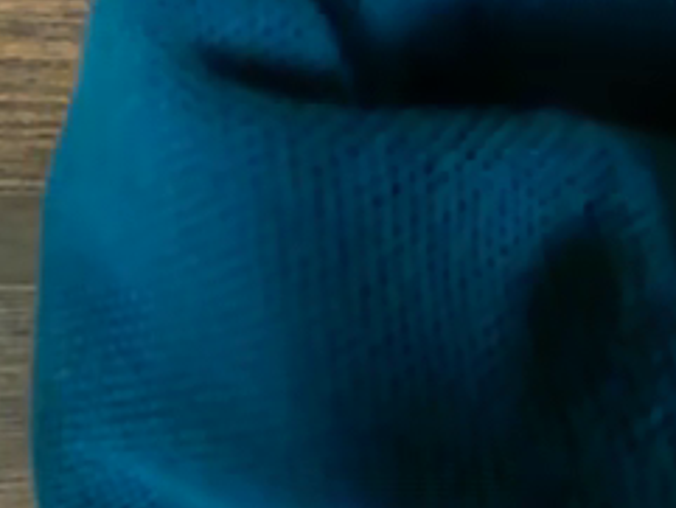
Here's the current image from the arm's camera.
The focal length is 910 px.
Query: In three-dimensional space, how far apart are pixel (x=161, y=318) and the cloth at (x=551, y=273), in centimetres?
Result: 3.2 centimetres.
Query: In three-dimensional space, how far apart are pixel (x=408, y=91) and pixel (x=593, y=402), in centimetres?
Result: 3.1 centimetres.
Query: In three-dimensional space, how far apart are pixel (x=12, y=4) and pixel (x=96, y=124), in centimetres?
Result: 1.3 centimetres.
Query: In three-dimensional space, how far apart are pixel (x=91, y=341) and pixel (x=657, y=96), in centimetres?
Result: 5.9 centimetres.
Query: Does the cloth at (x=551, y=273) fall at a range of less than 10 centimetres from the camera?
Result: Yes.
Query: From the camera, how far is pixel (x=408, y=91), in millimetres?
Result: 86 millimetres.
